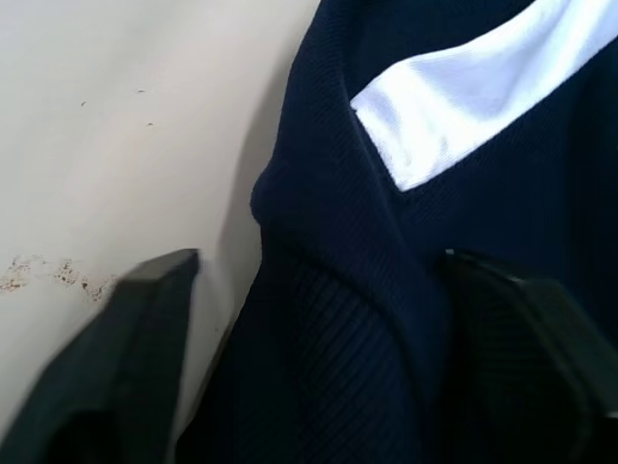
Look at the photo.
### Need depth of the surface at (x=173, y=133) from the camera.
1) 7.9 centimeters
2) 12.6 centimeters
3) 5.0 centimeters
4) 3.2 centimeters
2

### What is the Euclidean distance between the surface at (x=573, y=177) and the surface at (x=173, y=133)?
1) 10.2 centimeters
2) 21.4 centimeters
1

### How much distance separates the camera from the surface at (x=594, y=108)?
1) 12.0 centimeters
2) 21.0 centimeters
1

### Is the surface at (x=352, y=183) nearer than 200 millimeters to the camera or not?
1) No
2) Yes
2

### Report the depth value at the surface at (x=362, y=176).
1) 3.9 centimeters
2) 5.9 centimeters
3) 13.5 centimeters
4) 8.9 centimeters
4

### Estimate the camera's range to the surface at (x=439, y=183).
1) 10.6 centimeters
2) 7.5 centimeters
1

